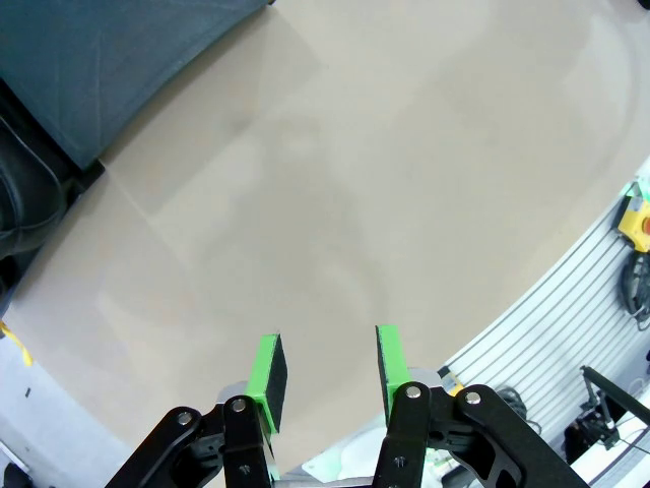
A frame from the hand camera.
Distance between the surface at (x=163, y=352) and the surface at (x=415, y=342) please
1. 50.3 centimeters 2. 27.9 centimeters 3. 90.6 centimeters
2
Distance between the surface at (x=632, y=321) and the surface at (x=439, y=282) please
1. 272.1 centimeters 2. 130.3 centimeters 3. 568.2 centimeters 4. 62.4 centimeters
4
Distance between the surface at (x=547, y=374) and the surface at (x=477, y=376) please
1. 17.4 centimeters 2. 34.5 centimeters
1
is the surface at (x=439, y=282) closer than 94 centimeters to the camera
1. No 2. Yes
2
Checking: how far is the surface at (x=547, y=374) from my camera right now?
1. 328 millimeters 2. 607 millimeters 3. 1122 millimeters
2
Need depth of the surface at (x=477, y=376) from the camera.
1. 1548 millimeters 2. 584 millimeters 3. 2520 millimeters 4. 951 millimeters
2
